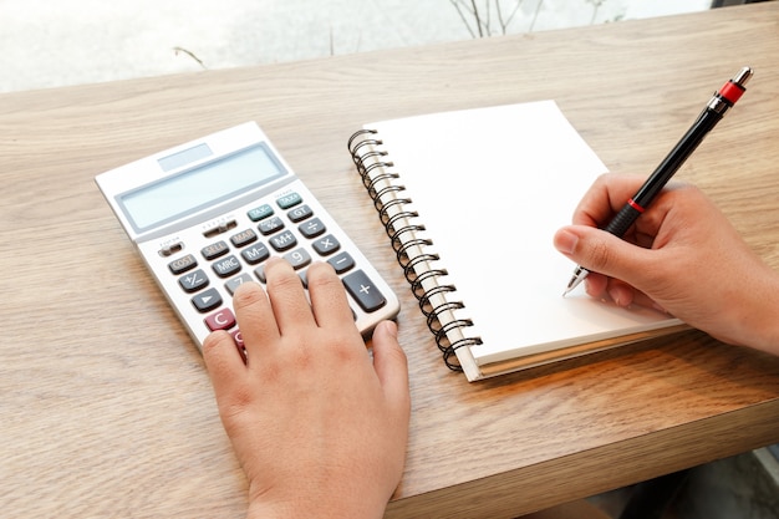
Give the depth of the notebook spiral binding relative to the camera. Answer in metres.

0.640 m.

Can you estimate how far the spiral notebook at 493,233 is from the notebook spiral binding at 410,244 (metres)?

0.050 m.

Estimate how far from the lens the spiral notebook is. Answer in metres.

0.648 m.

